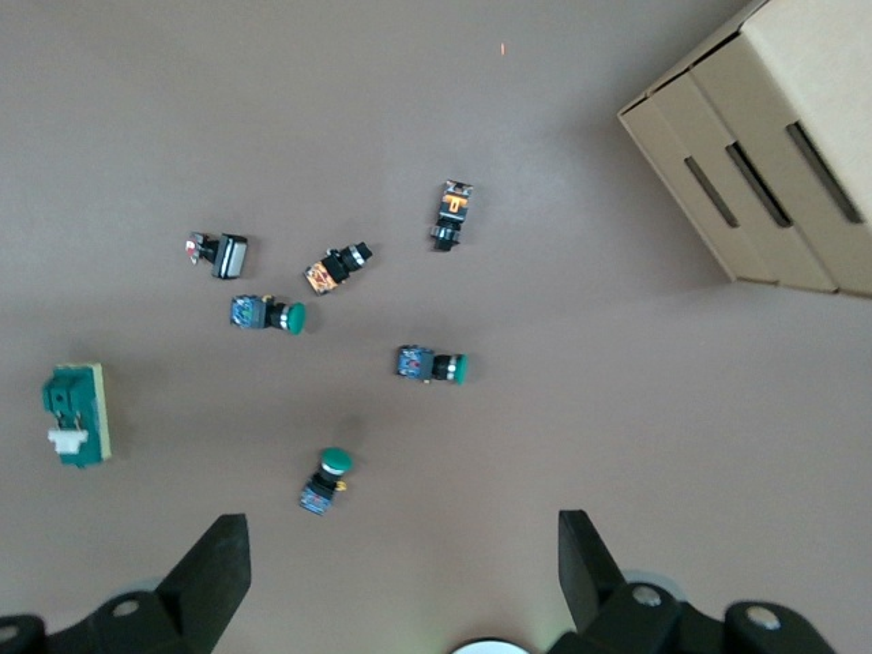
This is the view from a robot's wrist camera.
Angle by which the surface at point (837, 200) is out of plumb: 0 degrees
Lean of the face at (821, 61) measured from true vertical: 89 degrees
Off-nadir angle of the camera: 10 degrees
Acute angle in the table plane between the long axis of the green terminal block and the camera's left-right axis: 90 degrees
